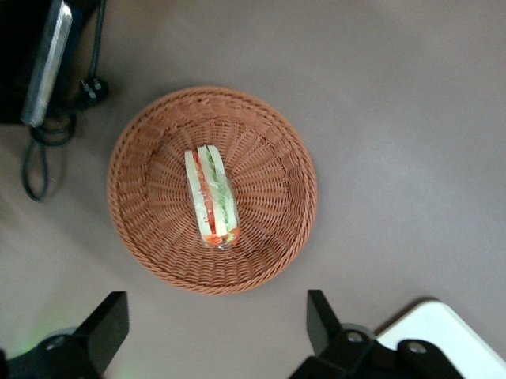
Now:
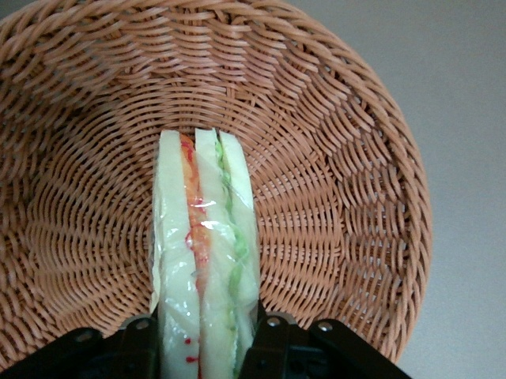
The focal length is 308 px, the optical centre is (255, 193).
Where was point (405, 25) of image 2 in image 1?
[286, 60]
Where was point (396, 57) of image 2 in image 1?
[286, 77]
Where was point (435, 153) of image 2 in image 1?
[321, 117]
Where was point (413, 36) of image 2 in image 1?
[292, 64]
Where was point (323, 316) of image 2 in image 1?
[285, 211]
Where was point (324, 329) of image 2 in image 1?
on the gripper
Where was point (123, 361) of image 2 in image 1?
on the gripper
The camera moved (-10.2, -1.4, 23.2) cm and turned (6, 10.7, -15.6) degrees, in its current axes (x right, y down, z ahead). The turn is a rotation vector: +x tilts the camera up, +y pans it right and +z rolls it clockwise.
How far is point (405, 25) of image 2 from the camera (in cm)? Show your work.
Same point in image 1: (286, 60)
Lens distortion: small
Corrected for the turn = (286, 60) rotated by (-6, -10.7, 15.6) degrees = (258, 103)
Parallax in x = 258 − 405 = -147 px
Pixels from centre = 258 − 255 = 3 px
Depth = (focal length × move right − pixels from centre × move ahead) / parallax = (308 × (-10.2) − 3 × 23.2) / (-147) = (-3141.6 − 69.6) / (-147) = -3211.2 / (-147) = 21.8 cm
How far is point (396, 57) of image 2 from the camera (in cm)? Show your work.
Same point in image 1: (286, 77)
Lens distortion: small
Corrected for the turn = (286, 77) rotated by (-6, -10.7, 15.6) degrees = (254, 118)
Parallax in x = 254 − 396 = -142 px
Pixels from centre = 254 − 255 = -1 px
Depth = (focal length × move right − pixels from centre × move ahead) / parallax = (308 × (-10.2) − (-1) × 23.2) / (-142) = (-3141.6 − (-23.2)) / (-142) = -3118.4 / (-142) = 22.0 cm
